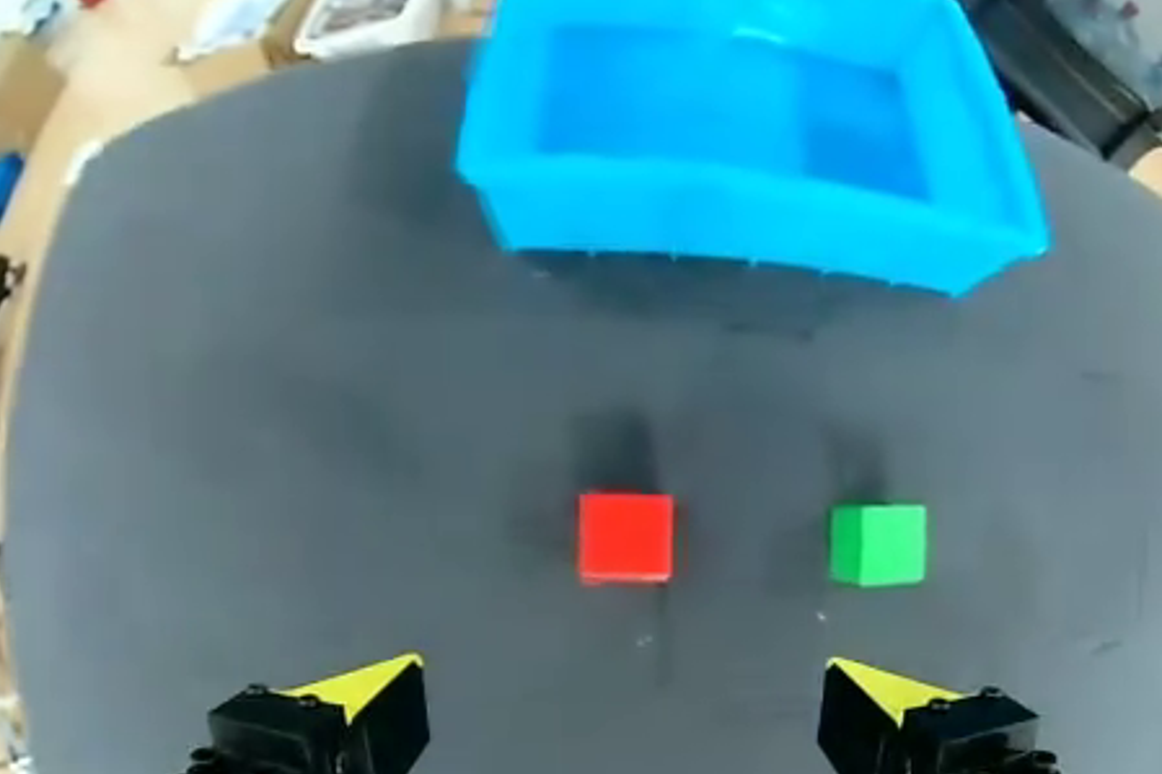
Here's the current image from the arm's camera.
**If the camera had to dodge the green cube near [878, 542], which way should it dodge, left or right? Return JSON.**
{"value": "left"}

**A vertical line sweeps across the photo from left to right. Which does it reach last, the green cube near [878, 542] or the red cube near [627, 529]? Return JSON.**
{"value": "the green cube"}

